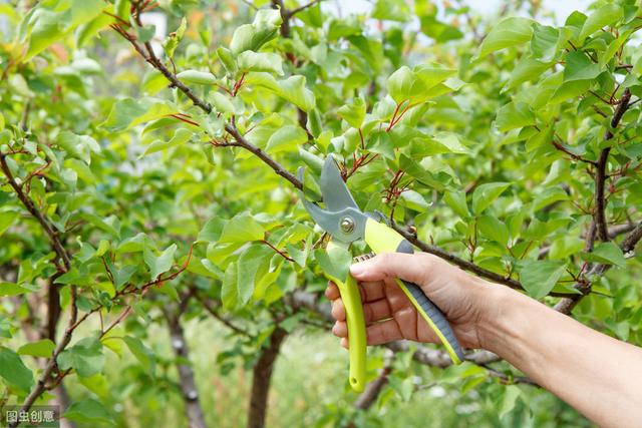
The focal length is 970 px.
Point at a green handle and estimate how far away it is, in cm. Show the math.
Location: (354, 330)
Endpoints: (330, 242), (362, 390)
Size in the image = √((362 - 330)² + (390 - 242)²) = 151 px
Physical size ≈ 13.2 cm
Depth = focal length × physical size / size in the image = 970 × 13.2 / 151 = 84.8 cm
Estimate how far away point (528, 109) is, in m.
0.845
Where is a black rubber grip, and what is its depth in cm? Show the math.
Location: (430, 307)
Endpoints: (397, 247), (460, 360)
Size in the image = √((460 - 397)² + (360 - 247)²) = 129 px
Physical size ≈ 10.8 cm
Depth = focal length × physical size / size in the image = 970 × 10.8 / 129 = 81.2 cm
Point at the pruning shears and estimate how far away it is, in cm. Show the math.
Location: (378, 243)
Endpoints: (322, 168), (454, 363)
Size in the image = √((454 - 322)² + (363 - 168)²) = 235 px
Physical size ≈ 20.1 cm
Depth = focal length × physical size / size in the image = 970 × 20.1 / 235 = 83.0 cm
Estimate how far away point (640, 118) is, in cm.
83.3
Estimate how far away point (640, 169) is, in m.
0.893
